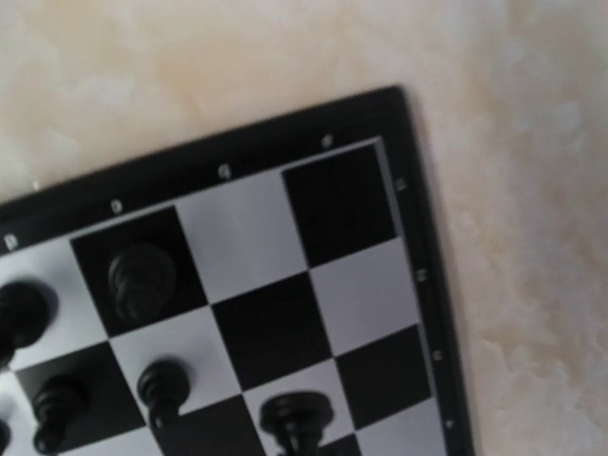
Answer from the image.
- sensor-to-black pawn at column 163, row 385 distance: 136 mm
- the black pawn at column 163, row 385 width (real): 15 mm
